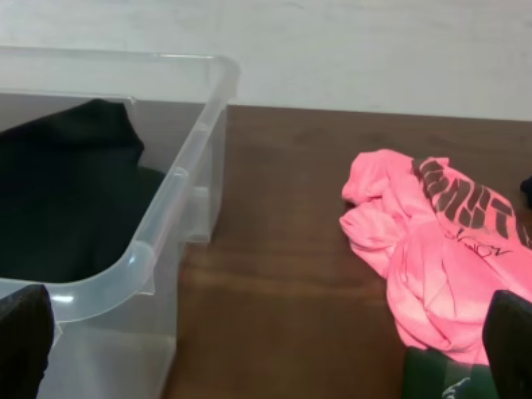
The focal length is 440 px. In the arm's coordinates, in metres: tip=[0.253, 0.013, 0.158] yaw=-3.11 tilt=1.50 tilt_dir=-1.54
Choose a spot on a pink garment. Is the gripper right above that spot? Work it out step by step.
Pink garment: at (435, 231)
Where the gripper would land: below the picture
Gap right in the picture ≈ 0.121 m
Gap up in the picture ≈ 0.196 m
Picture right, in the arm's axes = (cos(yaw), sin(yaw)) = (cos(-3.11), sin(-3.11)) = (-1.000, -0.032)
Picture up, in the arm's axes = (-sin(yaw), cos(yaw)) = (0.032, -1.000)
Move = gap right * picture right + gap up * picture up = 0.121 * (-1.000, -0.032) + 0.196 * (0.032, -1.000) = (-0.115, -0.200) m
Target = tip + move = (0.253, 0.013) + (-0.115, -0.200) = (0.138, -0.187) m
Length of the move = sqrt((-0.115)^2 + (-0.200)^2) = 0.231 m
Lined up (within 0.02 m)? 0.231 >= 0.02, so no
